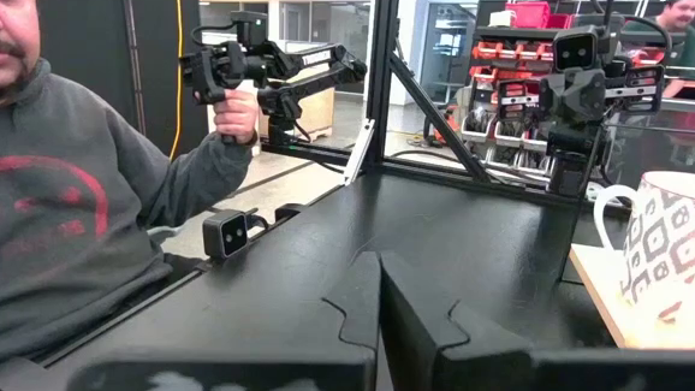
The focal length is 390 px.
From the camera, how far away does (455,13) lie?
4142mm

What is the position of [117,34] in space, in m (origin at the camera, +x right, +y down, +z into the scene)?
(-1.213, -0.848, 2.012)

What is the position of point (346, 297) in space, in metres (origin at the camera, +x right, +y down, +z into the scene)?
(0.000, 0.020, 0.075)

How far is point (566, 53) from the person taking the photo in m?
0.52

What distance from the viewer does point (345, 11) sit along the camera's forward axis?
155.69 inches

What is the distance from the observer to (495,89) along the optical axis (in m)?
2.27

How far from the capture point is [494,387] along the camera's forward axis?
4.2cm

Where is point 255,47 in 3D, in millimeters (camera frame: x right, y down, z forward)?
(-178, -285, 748)

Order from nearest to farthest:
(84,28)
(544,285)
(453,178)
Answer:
(544,285)
(453,178)
(84,28)

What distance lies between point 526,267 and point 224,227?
359 mm

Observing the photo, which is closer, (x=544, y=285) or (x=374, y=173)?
(x=544, y=285)

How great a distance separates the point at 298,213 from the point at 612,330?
402 millimetres

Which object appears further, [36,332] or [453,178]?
[453,178]

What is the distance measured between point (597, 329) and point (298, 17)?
434.3 centimetres

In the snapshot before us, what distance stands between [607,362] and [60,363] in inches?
14.40

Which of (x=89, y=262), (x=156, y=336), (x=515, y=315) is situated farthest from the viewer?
(x=89, y=262)

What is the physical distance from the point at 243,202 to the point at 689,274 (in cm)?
255.5

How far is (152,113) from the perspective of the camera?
228.2 centimetres

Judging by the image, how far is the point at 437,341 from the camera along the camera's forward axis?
2.37 inches

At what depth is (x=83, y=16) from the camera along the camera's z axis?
6.073 ft

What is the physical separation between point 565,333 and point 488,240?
0.18 meters

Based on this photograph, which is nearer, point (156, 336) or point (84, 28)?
point (156, 336)

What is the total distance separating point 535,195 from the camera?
0.68 m
